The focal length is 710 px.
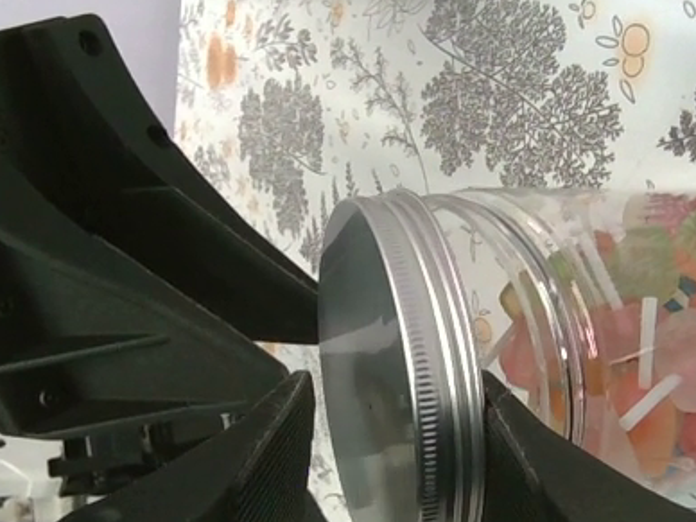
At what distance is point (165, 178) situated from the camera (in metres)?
0.207

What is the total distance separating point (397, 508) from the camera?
0.134m

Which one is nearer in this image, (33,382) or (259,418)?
(259,418)

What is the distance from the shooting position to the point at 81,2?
0.695m

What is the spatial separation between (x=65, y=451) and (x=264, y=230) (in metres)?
0.210

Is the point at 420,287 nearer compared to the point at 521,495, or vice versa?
the point at 521,495

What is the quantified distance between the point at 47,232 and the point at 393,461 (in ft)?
0.336

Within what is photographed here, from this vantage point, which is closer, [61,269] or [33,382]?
[61,269]

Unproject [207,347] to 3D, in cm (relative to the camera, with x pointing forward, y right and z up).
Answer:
(17.8, -3.5, -2.2)

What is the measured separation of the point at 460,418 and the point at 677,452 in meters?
0.062

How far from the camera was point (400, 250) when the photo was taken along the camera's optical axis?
0.132m

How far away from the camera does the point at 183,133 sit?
70.9 cm

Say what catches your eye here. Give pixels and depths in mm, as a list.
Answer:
- screw lid (363, 377): 150 mm

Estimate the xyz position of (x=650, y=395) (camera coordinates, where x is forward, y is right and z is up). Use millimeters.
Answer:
(143, 64, -28)

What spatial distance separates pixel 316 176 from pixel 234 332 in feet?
0.879

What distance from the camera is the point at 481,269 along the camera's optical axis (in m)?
0.139

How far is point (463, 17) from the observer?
30.0 cm

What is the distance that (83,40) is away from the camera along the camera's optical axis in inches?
8.41
